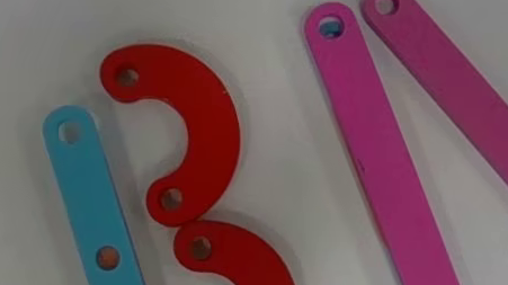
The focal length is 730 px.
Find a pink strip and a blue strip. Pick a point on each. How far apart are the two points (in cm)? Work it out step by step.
Pink strip: at (364, 115), depth ~ 27.4 cm
Blue strip: at (69, 130), depth ~ 28.3 cm
Gap in the image plane ~ 11.3 cm
Depth gap = 28.3 - 27.4 = 0.9 cm
Straight-line distance = sqrt(gap in the image plane**2 + depth gap**2) = sqrt(11.3**2 + 0.9**2) = 11.3 cm
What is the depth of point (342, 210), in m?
0.285
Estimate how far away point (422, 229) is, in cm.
27.3
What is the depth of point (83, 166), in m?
0.277
